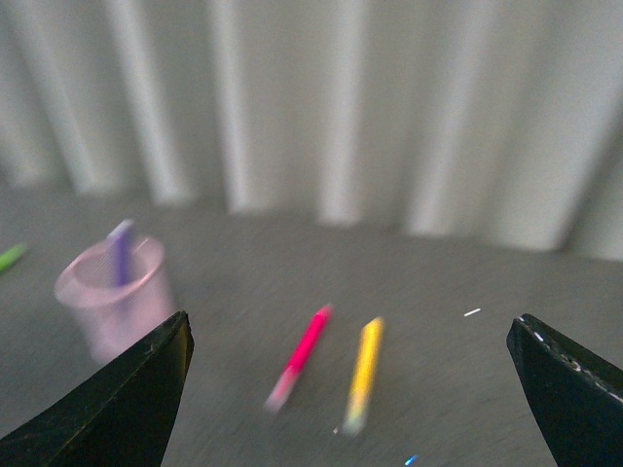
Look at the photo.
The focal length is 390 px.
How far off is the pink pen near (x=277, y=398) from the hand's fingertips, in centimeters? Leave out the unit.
33.3
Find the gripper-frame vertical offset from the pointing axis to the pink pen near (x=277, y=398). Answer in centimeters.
27.3 down
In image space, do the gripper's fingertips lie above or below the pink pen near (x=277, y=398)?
above
